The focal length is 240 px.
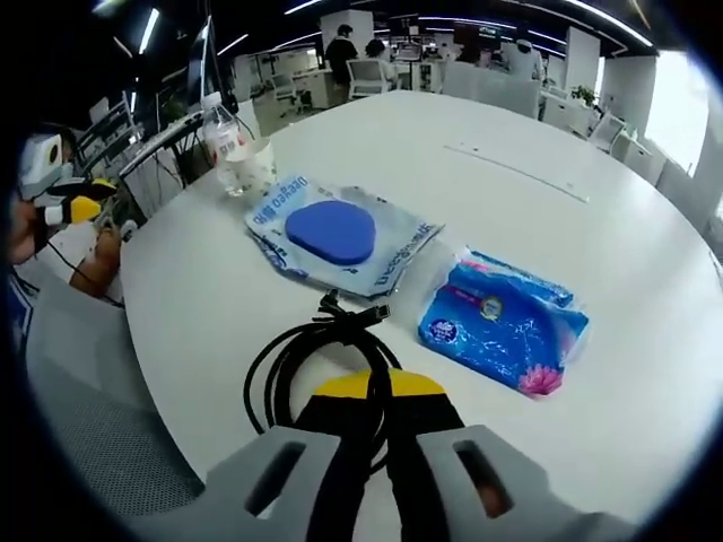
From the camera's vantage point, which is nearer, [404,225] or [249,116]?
[404,225]

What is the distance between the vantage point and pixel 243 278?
8.70 inches

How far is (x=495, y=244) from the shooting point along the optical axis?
227 millimetres

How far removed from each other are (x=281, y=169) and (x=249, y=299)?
0.27 meters

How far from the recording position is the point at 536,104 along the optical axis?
0.66 metres

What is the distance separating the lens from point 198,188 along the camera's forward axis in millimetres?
391

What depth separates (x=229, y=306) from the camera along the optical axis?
19.9cm

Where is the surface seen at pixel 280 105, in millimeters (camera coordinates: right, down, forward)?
(-1743, -3052, 3613)

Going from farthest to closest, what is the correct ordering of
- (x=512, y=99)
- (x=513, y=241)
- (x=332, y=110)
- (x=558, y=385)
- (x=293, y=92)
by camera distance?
(x=293, y=92), (x=512, y=99), (x=332, y=110), (x=513, y=241), (x=558, y=385)

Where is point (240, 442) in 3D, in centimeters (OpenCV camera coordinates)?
(-9.7, 13.2, 11.9)

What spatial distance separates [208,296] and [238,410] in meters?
0.13

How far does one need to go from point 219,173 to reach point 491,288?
0.39 metres

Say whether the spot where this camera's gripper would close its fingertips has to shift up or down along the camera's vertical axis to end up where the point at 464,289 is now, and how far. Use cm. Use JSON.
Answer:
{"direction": "up", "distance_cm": 3.6}

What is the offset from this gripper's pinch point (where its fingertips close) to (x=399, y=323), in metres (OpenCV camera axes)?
(0.010, -0.009, 0.053)

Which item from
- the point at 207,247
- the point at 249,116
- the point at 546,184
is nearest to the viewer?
the point at 207,247

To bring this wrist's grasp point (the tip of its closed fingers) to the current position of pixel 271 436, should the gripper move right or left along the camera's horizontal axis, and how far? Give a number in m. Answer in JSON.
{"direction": "left", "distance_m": 0.040}

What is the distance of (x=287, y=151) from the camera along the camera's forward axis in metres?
0.43

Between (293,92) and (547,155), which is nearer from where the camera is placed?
(547,155)

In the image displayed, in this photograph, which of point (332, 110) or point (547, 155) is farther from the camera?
point (332, 110)

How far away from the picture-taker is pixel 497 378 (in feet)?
0.46

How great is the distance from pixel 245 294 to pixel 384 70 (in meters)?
2.83

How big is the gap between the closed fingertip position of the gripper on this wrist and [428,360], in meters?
0.05

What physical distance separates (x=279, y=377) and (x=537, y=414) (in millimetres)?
191

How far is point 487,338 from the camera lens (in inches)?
6.23

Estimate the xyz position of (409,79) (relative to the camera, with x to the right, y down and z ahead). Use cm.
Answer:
(55.4, -269.4, 268.9)

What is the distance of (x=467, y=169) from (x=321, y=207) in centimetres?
23.2

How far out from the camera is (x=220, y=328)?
184 mm
